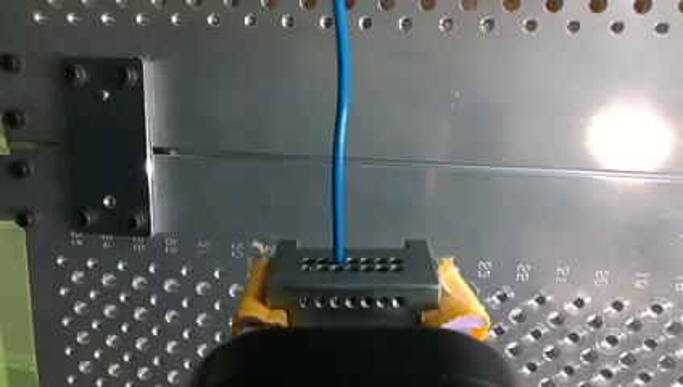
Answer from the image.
**Question:** Would you say pixel (103,362) lies more than 20 cm from where the camera is? Return a boolean.
**Answer:** True

**Question:** Along the viewing direction, how far away is pixel (617,29), in cm?
**Answer:** 23

**Question:** From where the camera sits, does pixel (411,52) lie nearer than pixel (62,229)? Return a boolean.
**Answer:** True

**Question:** I wonder if pixel (36,174) is further away from the camera than pixel (662,134). Return a boolean.
**Answer:** True

